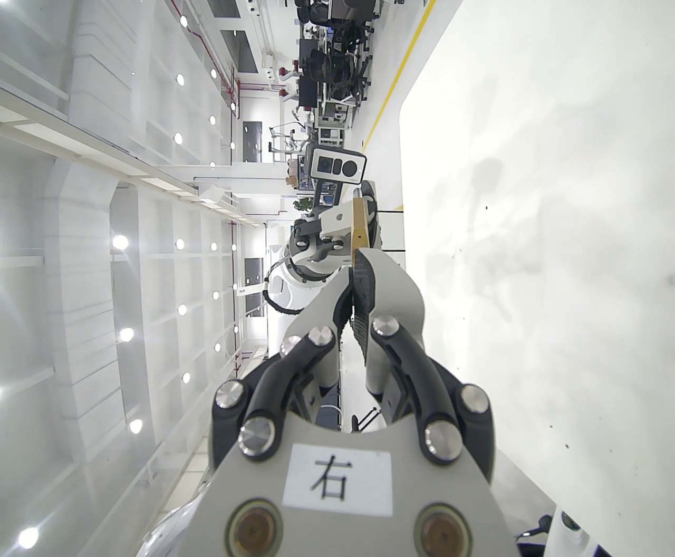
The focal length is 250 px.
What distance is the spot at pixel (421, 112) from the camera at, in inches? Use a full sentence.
In camera coordinates, the spot at pixel (421, 112) has a depth of 18.4 in.
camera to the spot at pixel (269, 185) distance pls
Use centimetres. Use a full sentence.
Relative to the camera, the spot at pixel (269, 185) sits at a depth of 499.5 cm.
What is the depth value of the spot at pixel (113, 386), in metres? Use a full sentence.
The depth of the spot at pixel (113, 386) is 3.030 m.
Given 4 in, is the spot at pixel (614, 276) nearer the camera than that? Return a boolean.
False
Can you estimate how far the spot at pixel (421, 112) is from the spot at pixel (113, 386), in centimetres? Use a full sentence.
The estimated distance from the spot at pixel (421, 112) to the spot at pixel (113, 386) is 455.6 cm.
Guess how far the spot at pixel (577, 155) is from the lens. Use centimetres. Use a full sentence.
Seen from the camera, the spot at pixel (577, 155) lies at a depth of 19.5 cm.
